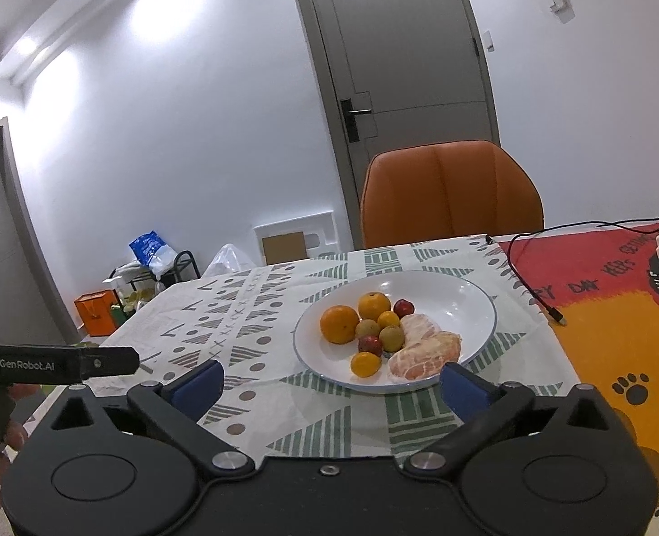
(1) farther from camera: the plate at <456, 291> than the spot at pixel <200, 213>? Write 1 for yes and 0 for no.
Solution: 0
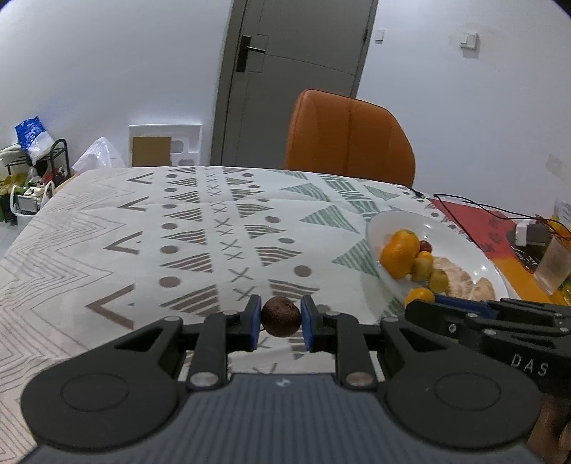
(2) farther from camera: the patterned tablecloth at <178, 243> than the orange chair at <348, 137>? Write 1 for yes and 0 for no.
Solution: 0
